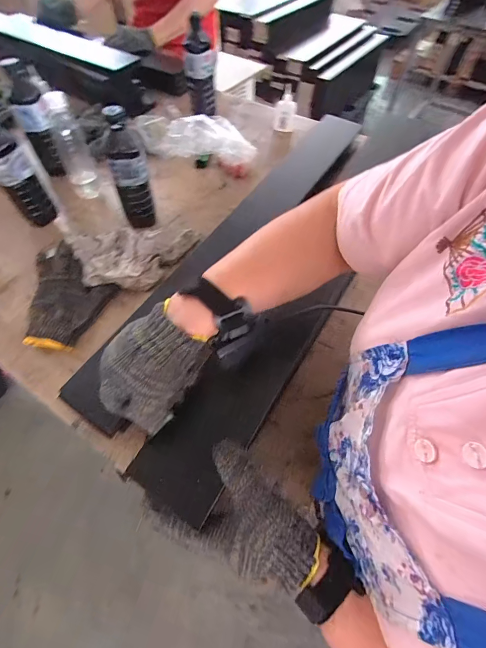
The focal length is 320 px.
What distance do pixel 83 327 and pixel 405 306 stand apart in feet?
1.456

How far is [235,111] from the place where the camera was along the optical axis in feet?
2.691

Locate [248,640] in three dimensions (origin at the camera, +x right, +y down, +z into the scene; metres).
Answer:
(0.009, 0.821, 0.884)

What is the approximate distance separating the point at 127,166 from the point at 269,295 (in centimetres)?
35.5

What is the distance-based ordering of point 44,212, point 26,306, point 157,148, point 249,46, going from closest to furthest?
point 26,306, point 44,212, point 157,148, point 249,46

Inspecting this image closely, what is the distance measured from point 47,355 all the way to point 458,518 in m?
0.514

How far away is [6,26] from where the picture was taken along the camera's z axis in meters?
0.885

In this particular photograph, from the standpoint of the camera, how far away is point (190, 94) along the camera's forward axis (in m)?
0.768

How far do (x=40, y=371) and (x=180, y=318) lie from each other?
0.316 metres

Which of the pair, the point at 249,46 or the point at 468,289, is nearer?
the point at 468,289

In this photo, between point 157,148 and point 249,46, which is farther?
point 249,46

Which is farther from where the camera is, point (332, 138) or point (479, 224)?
point (332, 138)

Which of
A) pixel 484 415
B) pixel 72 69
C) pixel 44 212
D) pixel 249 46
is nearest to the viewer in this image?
pixel 484 415

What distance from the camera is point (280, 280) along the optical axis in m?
0.327

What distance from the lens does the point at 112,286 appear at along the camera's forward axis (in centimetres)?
53.4

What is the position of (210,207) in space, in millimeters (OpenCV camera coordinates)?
(-70, -241, 649)

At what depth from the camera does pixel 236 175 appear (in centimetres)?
69.3

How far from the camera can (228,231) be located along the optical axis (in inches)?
24.92

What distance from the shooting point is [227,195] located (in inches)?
26.80

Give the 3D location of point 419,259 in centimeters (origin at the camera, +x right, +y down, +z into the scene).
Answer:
(12.3, -4.7, 23.2)

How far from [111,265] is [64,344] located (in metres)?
0.157

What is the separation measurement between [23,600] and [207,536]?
3.547 feet

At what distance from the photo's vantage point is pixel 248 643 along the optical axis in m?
0.880
